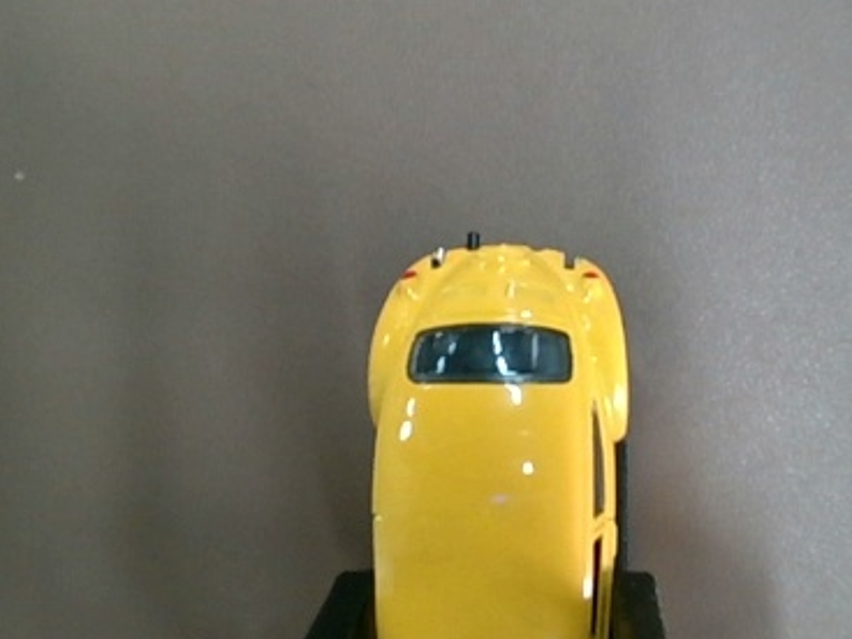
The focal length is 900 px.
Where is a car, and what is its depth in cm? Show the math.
Position in the image: (498, 364)
Edge pixels: (374, 529), (619, 534)
Size in pixels = sqrt((619 - 374)^2 + (534 - 529)^2) = 245 px
True size ≈ 3.9 cm
Distance = focal length * true size / size in pixels = 900 * 3.9 / 245 = 14.3 cm
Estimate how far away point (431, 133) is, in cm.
17.7
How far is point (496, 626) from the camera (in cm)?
13.6
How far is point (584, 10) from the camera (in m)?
0.177
